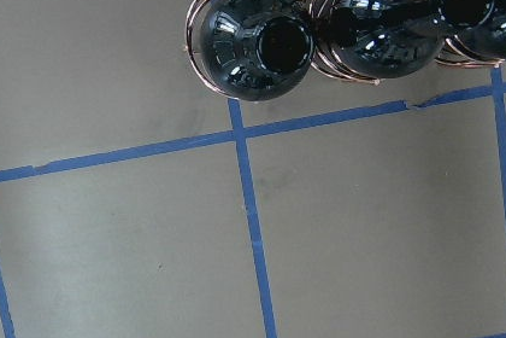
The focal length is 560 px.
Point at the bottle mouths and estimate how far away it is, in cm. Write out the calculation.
Position in the image: (268, 44)
Opposite edges: (284, 16), (284, 74)
Apparent size = 74 − 16 = 58 px
Real size ≈ 2.5 cm
Depth = focal length × real size ÷ apparent size = 560 × 2.5 ÷ 58 = 24.1 cm
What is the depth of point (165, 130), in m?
0.506
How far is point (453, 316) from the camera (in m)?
0.536
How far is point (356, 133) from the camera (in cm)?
51.0
